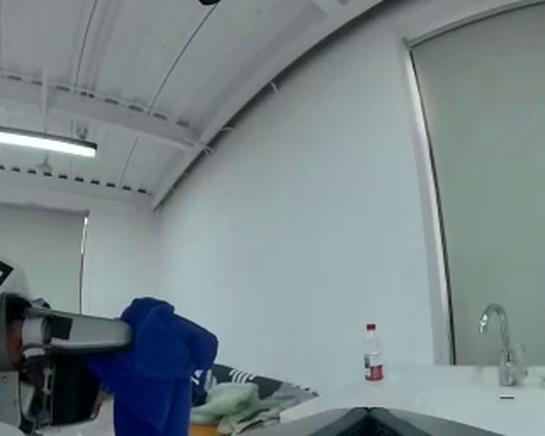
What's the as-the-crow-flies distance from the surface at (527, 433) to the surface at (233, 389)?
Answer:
1266 mm
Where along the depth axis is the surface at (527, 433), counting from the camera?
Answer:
207 mm
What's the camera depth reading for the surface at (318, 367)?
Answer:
1115 mm
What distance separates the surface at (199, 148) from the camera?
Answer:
2853 mm
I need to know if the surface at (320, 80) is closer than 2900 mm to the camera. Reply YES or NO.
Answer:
YES
